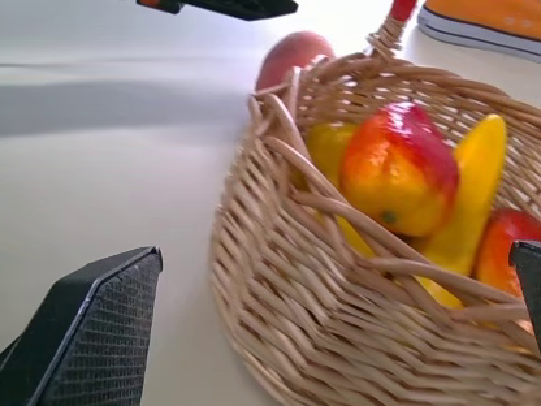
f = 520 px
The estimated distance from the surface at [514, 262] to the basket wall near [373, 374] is 9 centimeters.
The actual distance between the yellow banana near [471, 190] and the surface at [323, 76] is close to 10 centimeters.
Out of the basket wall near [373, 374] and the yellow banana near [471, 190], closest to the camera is the basket wall.
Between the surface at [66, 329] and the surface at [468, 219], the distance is 23 centimeters.
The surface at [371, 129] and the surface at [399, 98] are 7 centimeters apart.
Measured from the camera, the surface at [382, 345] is 17 centimeters away.
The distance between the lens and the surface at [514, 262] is 10 centimeters.
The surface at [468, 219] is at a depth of 26 centimeters.
